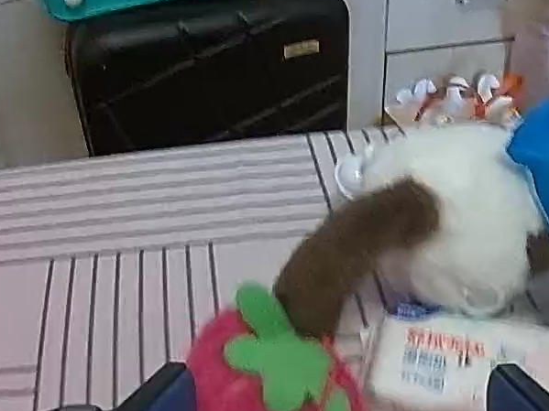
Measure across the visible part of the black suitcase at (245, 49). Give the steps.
Physical size ≈ 35.0 cm
Edge pixels: (68, 70), (348, 38)
Size in pixels = √((348 - 68)² + (70 - 38)²) = 282 px
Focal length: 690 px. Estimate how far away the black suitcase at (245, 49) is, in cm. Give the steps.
Depth = focal length × physical size / size in pixels = 690 × 35.0 / 282 = 85.6 cm
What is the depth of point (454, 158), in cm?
22.6
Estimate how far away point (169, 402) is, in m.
0.128
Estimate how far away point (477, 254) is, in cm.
22.2
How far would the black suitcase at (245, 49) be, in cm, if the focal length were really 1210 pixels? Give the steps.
Depth = focal length × physical size / size in pixels = 1210 × 35.0 / 282 = 150.2 cm
